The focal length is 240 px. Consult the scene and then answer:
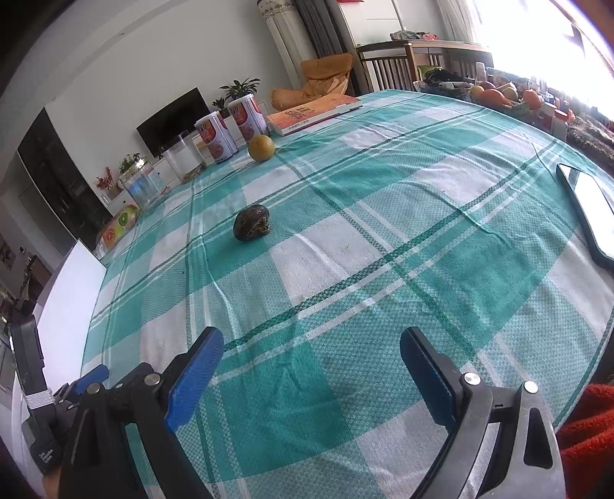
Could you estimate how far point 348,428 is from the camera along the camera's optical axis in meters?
0.098

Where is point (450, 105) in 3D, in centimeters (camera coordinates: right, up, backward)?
(30.2, 31.4, -36.6)

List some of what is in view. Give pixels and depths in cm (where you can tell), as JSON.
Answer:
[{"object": "phone", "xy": [588, 215]}, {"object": "dark fruit", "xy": [251, 227], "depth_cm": 22.9}, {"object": "citrus", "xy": [261, 148], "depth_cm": 38.1}, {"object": "orange book", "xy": [313, 113], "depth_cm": 46.8}]

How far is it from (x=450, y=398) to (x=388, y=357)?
6.6 cm

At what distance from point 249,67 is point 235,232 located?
9.598 ft

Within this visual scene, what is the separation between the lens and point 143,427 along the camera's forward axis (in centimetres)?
4.0

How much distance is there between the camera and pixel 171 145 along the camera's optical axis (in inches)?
17.99

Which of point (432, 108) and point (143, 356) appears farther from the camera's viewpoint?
point (432, 108)

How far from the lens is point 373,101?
0.493 meters

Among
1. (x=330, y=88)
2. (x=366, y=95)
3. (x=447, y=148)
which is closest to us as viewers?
(x=447, y=148)

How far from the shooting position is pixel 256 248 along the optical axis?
23.4 cm

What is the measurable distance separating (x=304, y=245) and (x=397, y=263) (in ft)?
0.273

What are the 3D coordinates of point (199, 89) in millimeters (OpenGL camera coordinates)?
(-1247, 1880, -2075)

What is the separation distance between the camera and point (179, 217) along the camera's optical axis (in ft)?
1.233

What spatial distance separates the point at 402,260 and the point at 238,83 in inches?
115.79

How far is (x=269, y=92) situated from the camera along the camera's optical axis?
2.383 metres

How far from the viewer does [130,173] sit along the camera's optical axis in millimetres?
426

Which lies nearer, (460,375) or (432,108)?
(460,375)
